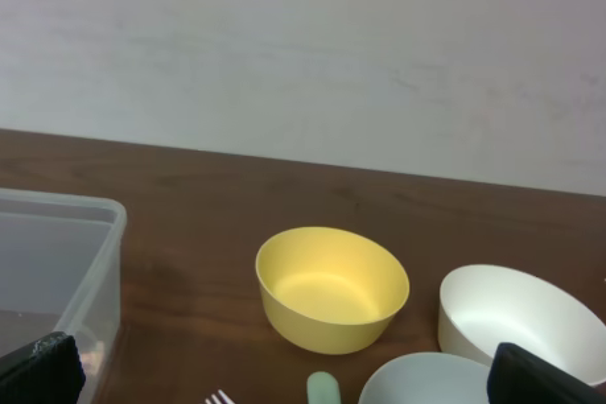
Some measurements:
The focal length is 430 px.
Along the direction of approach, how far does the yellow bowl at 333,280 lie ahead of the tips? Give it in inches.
Close to 10.2 inches.
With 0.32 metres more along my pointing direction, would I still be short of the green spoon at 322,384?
no
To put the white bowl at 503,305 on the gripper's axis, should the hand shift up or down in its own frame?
For pointing at the white bowl at 503,305, the required vertical shift in gripper coordinates is down.
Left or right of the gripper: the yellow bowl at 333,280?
It's right for the yellow bowl at 333,280.
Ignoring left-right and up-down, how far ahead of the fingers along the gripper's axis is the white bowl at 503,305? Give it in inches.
9.0 inches from the fingertips.
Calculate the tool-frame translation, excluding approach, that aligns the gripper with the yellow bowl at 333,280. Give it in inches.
It's 1.9 inches to the right and 5.6 inches down in the gripper's frame.
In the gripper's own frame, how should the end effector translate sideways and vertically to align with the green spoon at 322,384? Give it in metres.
To center the green spoon at 322,384 on the tool axis, the gripper moves 0.029 metres to the right and 0.153 metres down.
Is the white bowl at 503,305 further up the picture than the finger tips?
Yes.
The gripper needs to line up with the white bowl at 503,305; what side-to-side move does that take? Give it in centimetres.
19.0 centimetres to the right, roughly.
